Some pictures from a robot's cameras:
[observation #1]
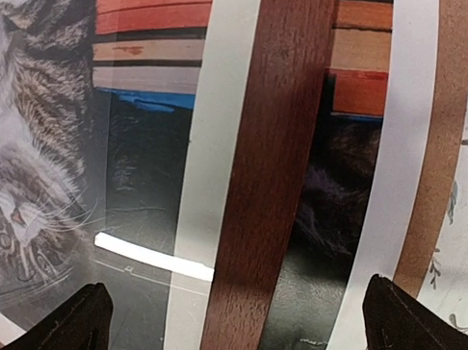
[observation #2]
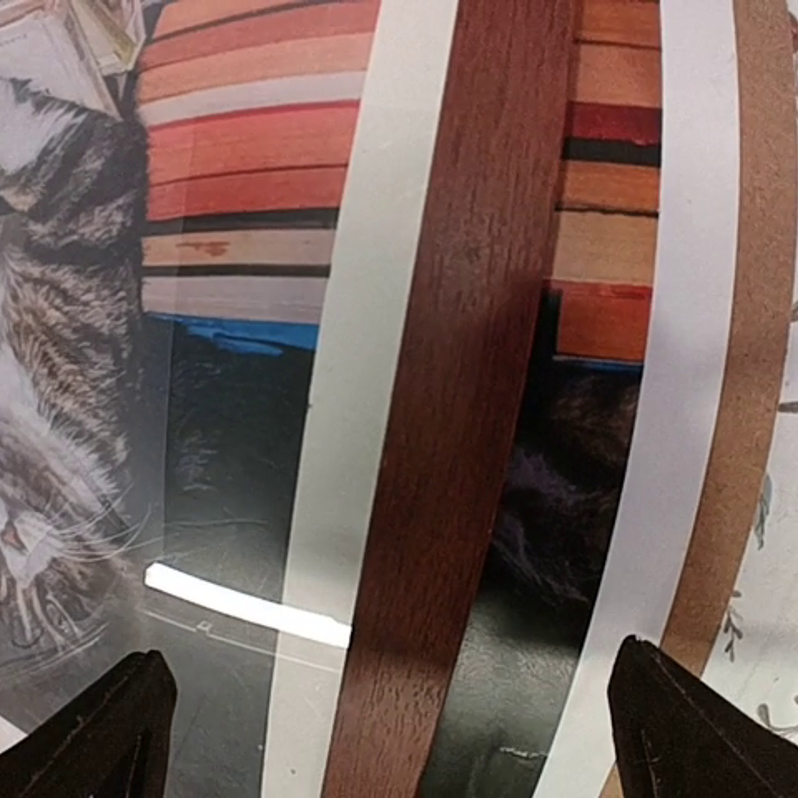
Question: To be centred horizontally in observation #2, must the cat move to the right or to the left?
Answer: right

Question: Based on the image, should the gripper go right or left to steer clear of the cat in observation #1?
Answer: right

